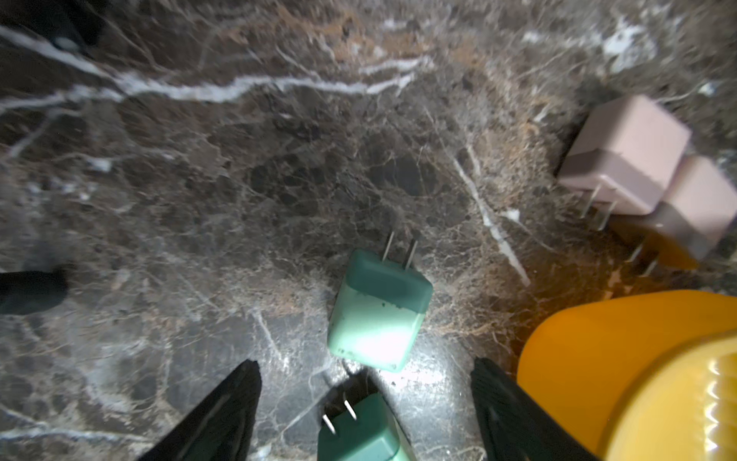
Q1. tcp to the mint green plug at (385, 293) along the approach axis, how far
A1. Around 31 mm forward.

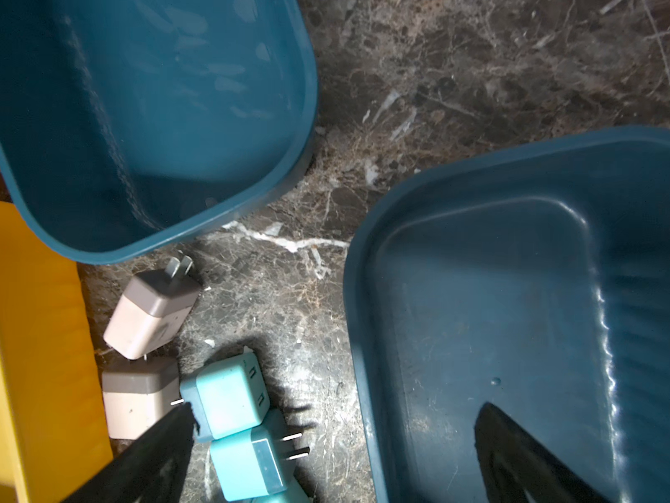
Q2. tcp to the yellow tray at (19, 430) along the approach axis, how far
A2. Around 35 mm forward.

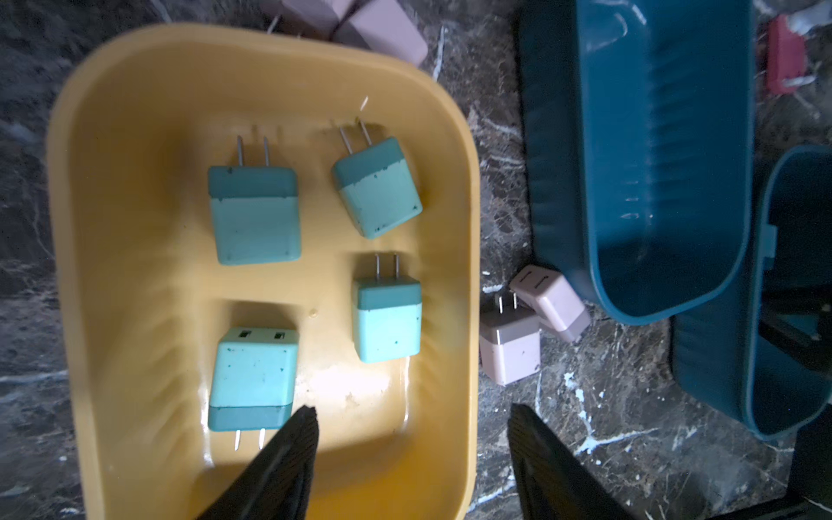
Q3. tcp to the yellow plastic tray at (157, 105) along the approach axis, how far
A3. Around 82 mm forward.

